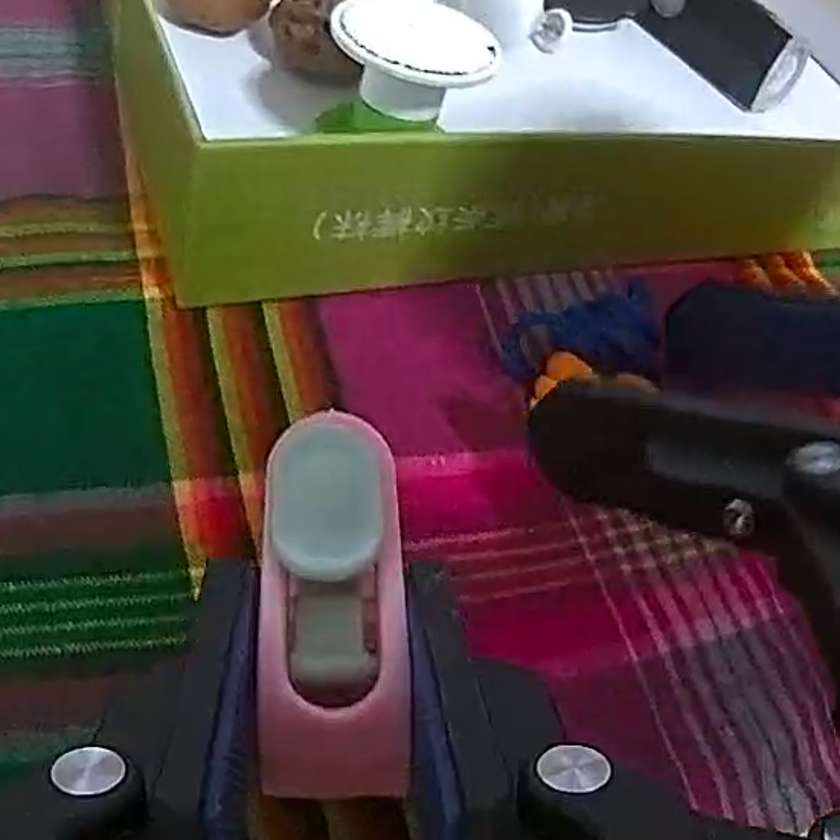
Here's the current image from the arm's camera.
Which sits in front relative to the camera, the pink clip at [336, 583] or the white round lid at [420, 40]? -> pink clip
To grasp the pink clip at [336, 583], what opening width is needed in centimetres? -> 1.7
